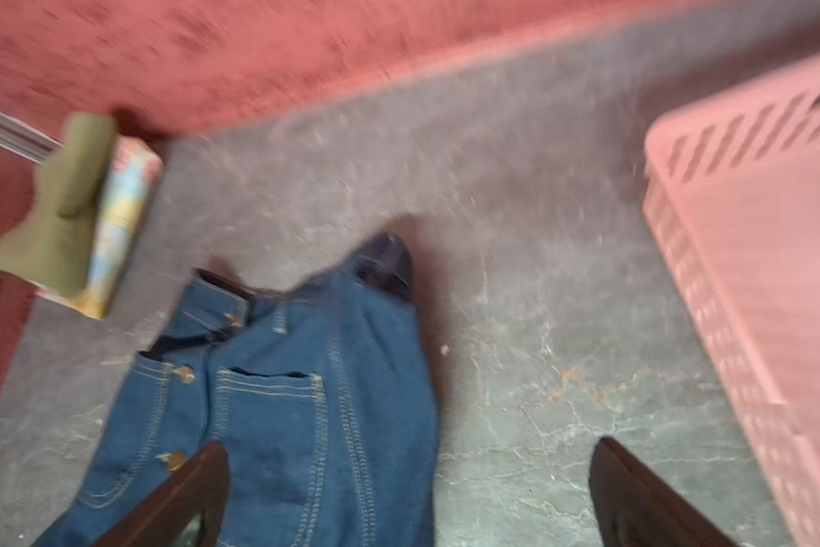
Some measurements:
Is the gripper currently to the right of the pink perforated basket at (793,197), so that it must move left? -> no
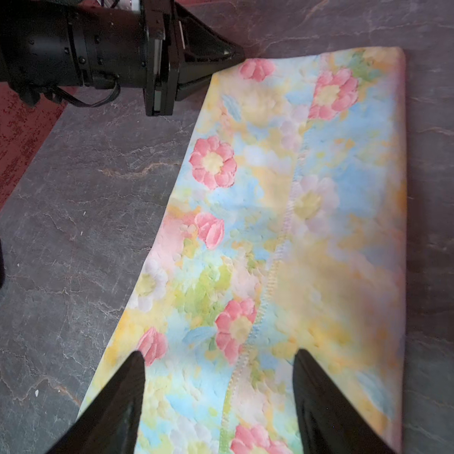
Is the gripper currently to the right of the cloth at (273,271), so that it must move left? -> no
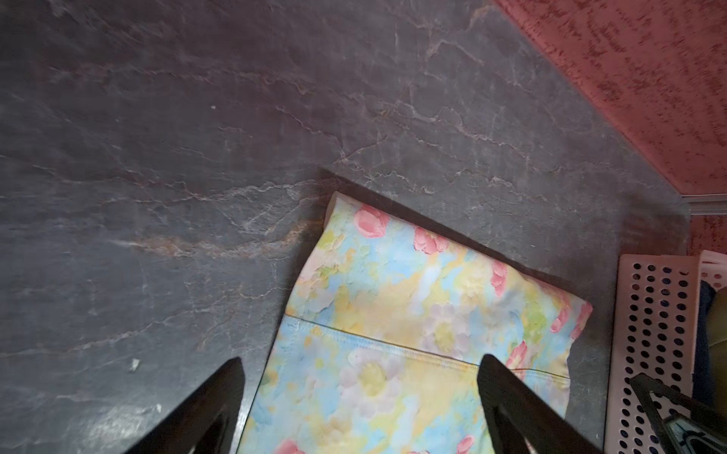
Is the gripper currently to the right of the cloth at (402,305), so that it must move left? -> no
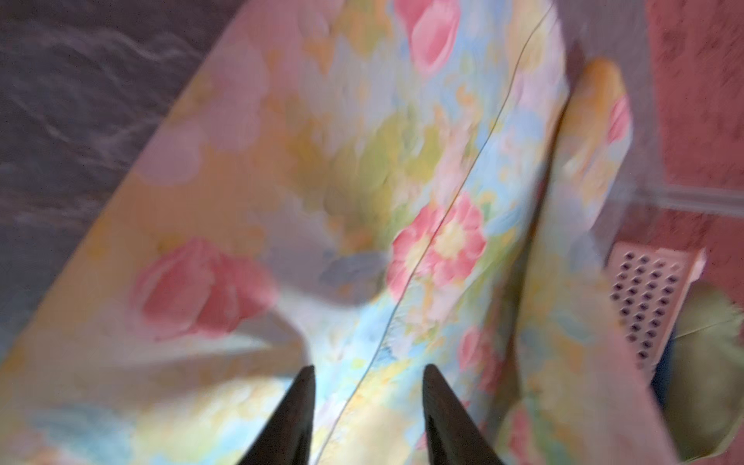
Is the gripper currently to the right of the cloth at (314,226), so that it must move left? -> yes
